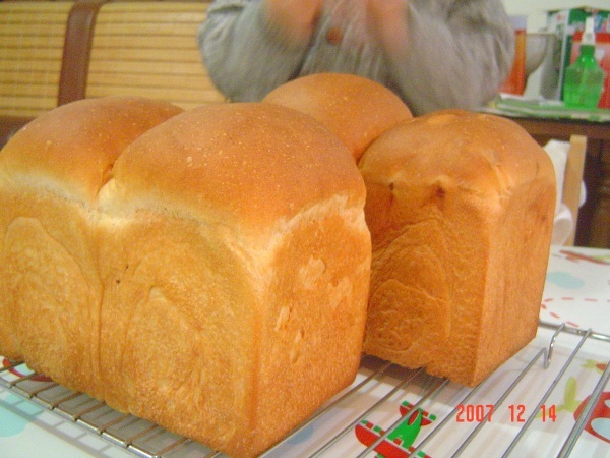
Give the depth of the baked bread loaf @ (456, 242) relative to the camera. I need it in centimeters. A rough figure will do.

55 centimeters

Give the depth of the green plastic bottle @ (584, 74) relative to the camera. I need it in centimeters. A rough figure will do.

150 centimeters

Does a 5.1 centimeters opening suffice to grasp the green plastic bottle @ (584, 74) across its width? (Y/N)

N

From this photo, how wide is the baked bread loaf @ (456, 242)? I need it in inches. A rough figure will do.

5 inches

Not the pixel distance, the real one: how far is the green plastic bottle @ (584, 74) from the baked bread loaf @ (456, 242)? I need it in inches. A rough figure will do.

42 inches

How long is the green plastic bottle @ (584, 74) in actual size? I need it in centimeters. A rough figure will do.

16 centimeters

